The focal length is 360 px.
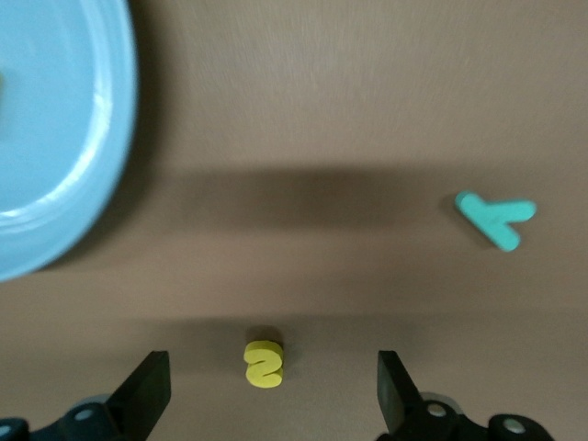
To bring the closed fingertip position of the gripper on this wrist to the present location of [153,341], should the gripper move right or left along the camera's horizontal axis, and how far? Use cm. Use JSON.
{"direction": "left", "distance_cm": 6.7}

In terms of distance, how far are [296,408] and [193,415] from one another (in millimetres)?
60

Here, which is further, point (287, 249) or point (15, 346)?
point (15, 346)

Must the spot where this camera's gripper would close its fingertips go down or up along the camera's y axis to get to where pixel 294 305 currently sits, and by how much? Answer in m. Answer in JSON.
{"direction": "up", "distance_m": 0.021}

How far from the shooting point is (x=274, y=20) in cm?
14.6

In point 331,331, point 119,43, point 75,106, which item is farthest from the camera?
point 331,331

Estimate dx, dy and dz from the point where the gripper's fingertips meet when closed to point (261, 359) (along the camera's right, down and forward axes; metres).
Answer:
(-0.008, 0.008, 0.019)

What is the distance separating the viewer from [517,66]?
14.5 centimetres

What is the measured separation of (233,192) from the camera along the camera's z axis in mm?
166

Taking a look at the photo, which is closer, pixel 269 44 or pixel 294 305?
pixel 269 44

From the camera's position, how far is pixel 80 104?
5.96 inches

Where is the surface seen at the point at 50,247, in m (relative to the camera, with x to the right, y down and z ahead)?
(-0.109, 0.010, 0.156)

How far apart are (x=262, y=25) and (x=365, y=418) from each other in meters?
0.205

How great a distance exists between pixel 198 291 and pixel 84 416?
0.084 meters

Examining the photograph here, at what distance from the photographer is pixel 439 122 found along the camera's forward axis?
153 millimetres

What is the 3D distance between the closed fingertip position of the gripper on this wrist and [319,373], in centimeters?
4.0

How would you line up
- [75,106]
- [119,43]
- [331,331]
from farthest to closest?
[331,331], [75,106], [119,43]

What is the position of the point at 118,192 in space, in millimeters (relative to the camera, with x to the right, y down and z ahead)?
(-85, -15, 168)

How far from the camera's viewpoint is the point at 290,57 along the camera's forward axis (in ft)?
0.489

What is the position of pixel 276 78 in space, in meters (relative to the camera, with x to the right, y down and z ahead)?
(-0.009, -0.062, 0.152)

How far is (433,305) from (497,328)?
0.117ft

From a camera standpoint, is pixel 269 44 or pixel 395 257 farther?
pixel 395 257

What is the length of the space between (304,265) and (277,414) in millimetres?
93

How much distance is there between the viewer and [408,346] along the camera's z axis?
0.184 meters

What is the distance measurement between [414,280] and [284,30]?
5.02 inches

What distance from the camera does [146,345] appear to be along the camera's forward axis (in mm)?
193

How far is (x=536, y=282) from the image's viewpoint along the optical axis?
171 millimetres
